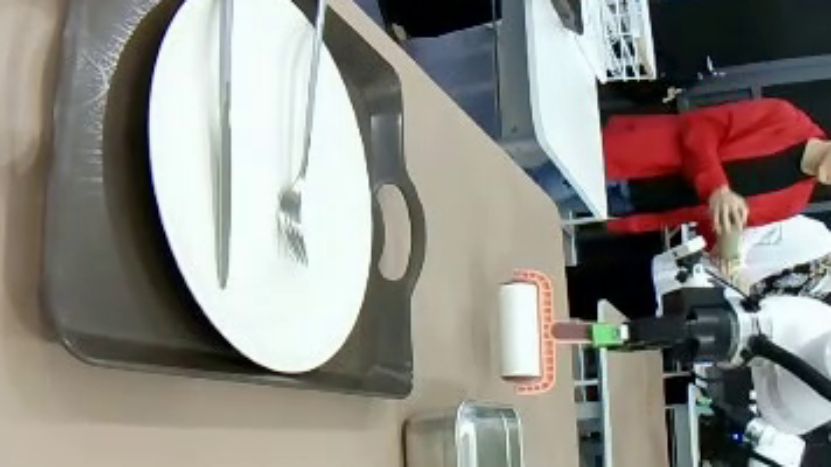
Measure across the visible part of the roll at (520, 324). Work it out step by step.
Actual size ≈ 10.1 cm
Opposite edges: (520, 281), (520, 377)
Size in the image = 377 − 281 = 96 px
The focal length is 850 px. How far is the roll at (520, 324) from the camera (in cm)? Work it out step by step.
Depth = focal length × actual size / size in the image = 850 × 10.1 / 96 = 89.4 cm
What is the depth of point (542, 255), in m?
1.245
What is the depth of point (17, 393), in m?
0.329
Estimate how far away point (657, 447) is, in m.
2.910
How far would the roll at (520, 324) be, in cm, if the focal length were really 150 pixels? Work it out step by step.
Depth = focal length × actual size / size in the image = 150 × 10.1 / 96 = 15.8 cm
